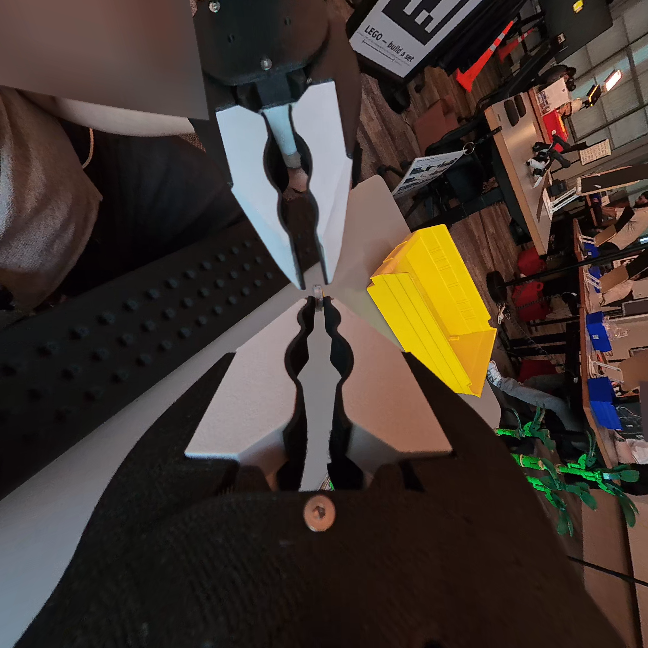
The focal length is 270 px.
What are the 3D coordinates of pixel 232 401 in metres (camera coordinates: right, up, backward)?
(-0.026, -0.022, -0.078)

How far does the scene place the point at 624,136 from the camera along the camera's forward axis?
4.93m

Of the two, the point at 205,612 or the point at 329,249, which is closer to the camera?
the point at 205,612

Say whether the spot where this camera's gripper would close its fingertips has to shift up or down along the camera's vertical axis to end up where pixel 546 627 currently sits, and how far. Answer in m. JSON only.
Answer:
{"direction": "down", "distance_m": 0.056}

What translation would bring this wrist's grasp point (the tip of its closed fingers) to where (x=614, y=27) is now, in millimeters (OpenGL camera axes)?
(4706, 4779, -4246)

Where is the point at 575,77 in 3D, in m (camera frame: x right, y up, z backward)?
(4.458, 4.375, -4.824)

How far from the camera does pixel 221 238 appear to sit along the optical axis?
0.32 meters

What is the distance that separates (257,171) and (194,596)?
0.16 m

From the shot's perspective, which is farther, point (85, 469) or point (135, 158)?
point (135, 158)

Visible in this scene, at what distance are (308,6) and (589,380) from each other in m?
2.55

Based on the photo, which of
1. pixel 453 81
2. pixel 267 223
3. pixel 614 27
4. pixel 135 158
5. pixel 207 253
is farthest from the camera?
pixel 614 27

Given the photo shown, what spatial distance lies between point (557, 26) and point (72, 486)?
767.6 cm

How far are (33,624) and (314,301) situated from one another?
120 millimetres

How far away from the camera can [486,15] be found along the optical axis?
81.87 inches

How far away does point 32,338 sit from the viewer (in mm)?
207

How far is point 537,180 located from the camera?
1.47 meters

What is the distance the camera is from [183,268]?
28.9cm

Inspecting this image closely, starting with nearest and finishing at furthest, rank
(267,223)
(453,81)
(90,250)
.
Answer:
(267,223), (90,250), (453,81)

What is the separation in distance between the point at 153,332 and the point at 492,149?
167.0 centimetres

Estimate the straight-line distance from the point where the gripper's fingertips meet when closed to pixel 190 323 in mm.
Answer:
189

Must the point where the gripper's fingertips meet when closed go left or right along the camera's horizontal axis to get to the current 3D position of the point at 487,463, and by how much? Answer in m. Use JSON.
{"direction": "right", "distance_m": 0.039}

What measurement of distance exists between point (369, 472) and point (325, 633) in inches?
1.52

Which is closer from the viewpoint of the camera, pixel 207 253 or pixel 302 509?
pixel 302 509

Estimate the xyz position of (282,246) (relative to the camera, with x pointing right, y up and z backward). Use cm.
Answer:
(-2.1, 4.0, -14.1)

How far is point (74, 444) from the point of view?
0.21m

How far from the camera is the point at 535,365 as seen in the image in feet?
9.79

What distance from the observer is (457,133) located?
167.5cm
